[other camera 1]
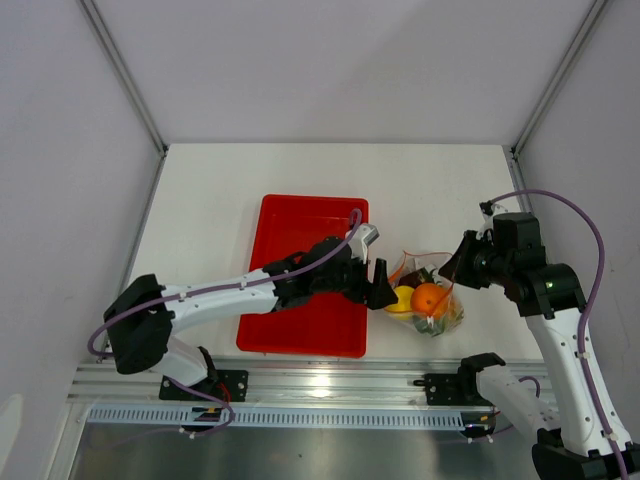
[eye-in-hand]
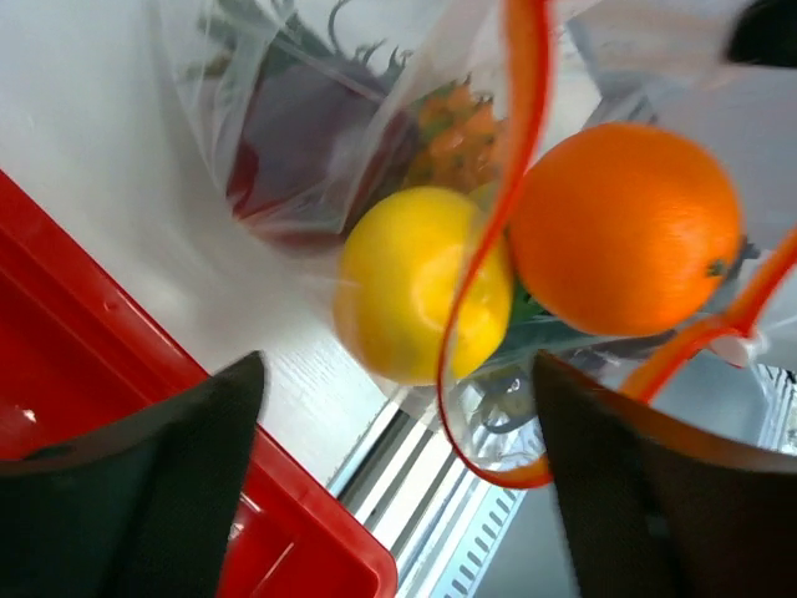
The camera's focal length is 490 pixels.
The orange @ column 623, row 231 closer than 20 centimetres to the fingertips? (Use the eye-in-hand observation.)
Yes.
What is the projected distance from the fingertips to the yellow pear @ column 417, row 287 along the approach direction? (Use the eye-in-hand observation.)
2.3 centimetres.
